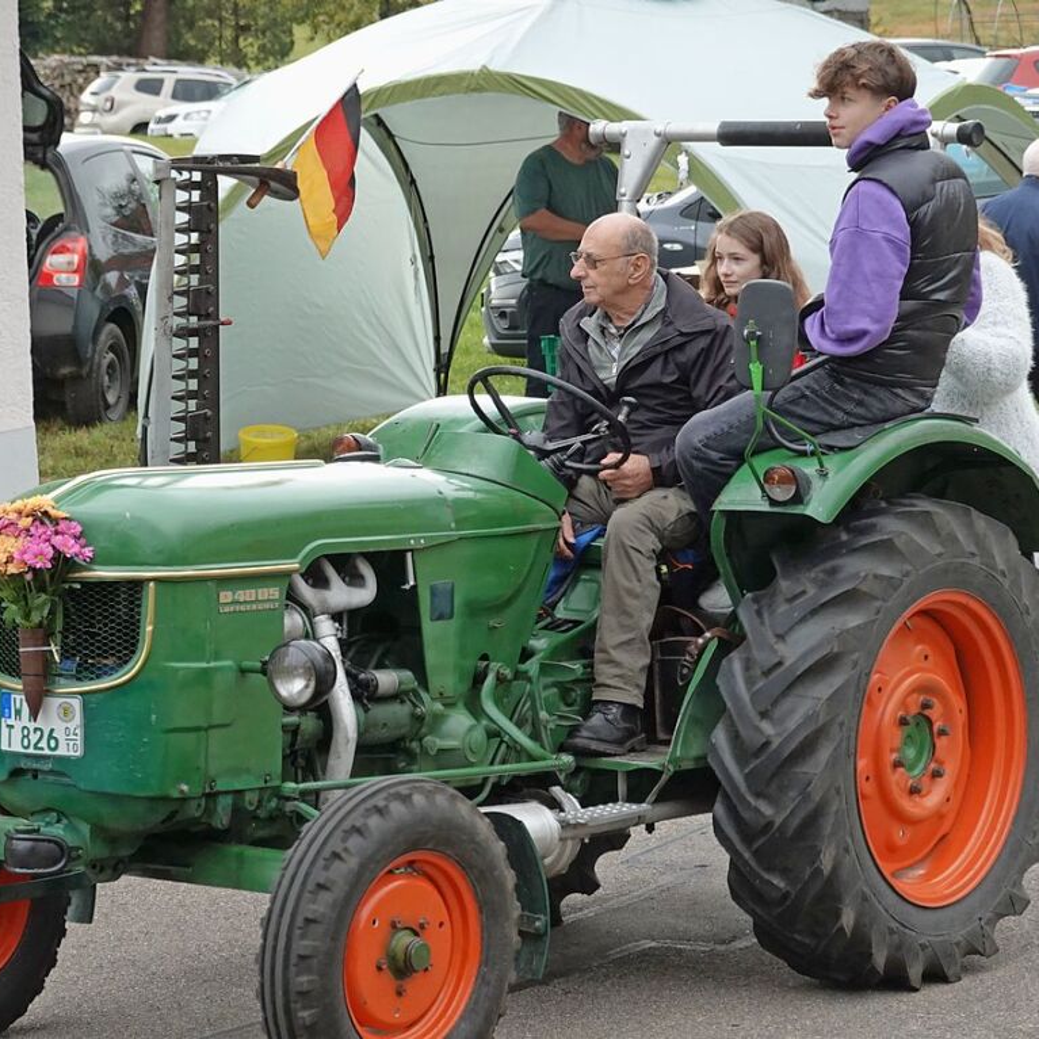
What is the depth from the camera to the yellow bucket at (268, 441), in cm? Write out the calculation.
Edges: (238, 443), (298, 442)
Actual span across the line of sight ≈ 29.6 cm
Span in pixels = √((298 - 238)² + (443 - 442)²) = 60 px
Focal length ≈ 4120 px
Depth = focal length × actual span / span in pixels = 4120 × 29.6 / 60 = 2032.5 cm
